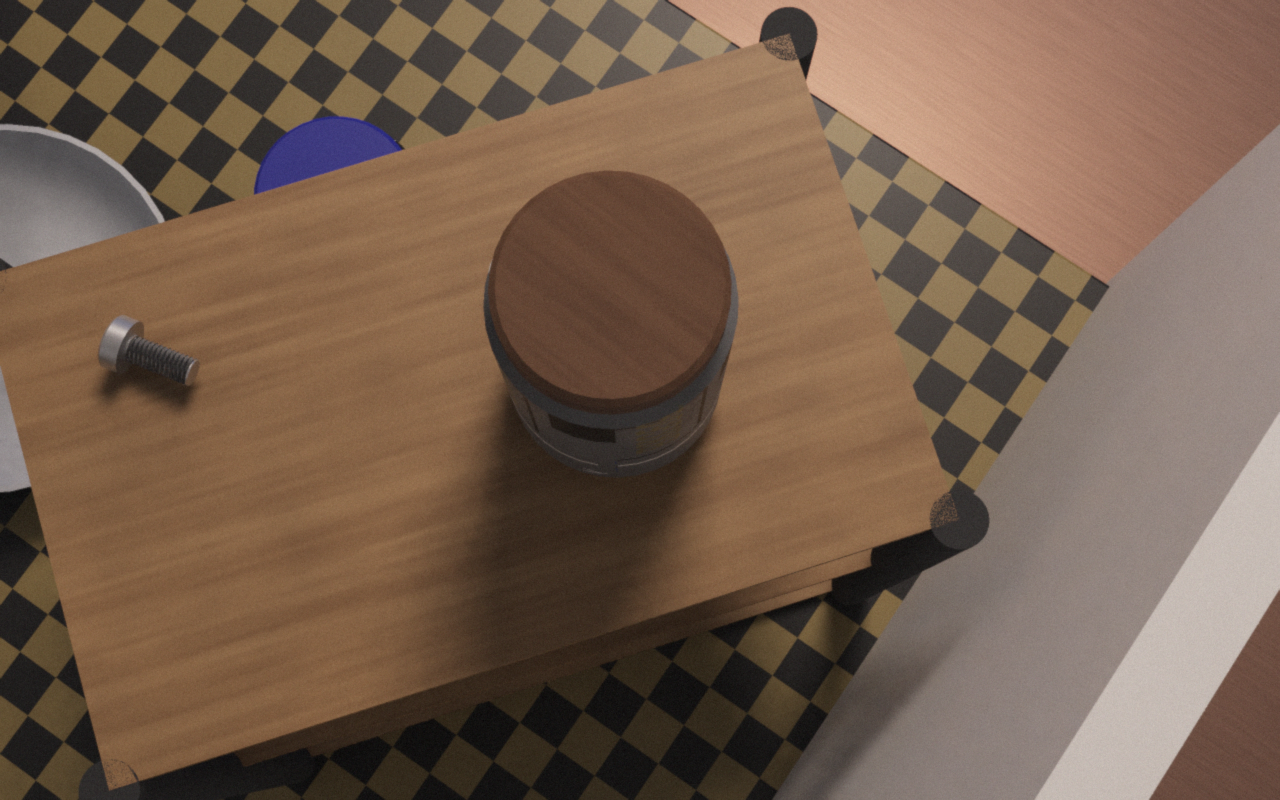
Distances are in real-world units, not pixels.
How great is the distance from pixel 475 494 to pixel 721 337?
146 millimetres

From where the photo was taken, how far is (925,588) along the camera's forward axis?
828 millimetres

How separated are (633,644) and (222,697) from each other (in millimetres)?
334

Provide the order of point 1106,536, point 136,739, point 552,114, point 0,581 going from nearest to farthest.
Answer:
point 1106,536 → point 136,739 → point 552,114 → point 0,581

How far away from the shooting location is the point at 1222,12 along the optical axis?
187.9cm

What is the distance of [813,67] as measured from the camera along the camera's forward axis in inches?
73.53

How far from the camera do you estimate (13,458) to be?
883mm

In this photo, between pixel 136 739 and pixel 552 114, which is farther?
pixel 552 114

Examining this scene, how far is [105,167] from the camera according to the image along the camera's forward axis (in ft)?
2.916

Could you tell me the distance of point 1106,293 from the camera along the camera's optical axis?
0.912 m

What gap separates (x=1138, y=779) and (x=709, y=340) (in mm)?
162

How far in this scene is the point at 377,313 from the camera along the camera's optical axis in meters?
0.597

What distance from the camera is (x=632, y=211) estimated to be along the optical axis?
0.472 m

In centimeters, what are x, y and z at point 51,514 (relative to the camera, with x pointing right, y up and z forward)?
(-19.8, -3.9, 58.5)

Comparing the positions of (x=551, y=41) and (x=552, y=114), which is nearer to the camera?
(x=552, y=114)

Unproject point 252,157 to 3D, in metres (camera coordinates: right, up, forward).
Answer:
(-0.208, 0.130, 0.932)

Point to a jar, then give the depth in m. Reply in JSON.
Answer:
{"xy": [612, 320], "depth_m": 0.466}

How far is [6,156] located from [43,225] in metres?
0.041
